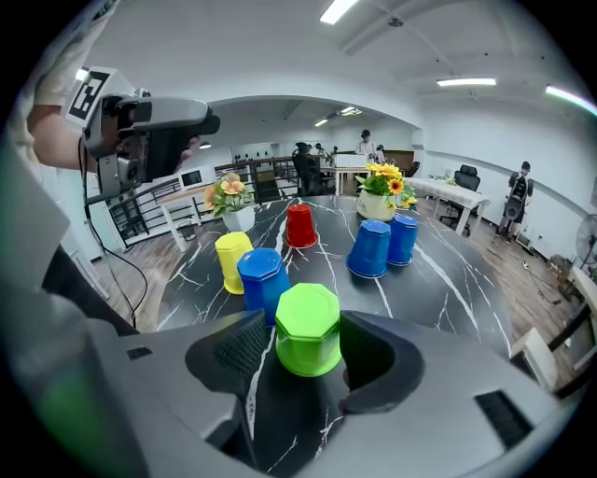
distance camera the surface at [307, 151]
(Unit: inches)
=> 74.3 in
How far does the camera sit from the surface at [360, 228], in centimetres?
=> 20.8 cm
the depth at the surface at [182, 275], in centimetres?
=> 23.6 cm
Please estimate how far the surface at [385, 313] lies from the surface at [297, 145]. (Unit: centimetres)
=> 236.0 cm
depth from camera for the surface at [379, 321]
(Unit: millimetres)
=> 76 mm
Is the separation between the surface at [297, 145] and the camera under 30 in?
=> no
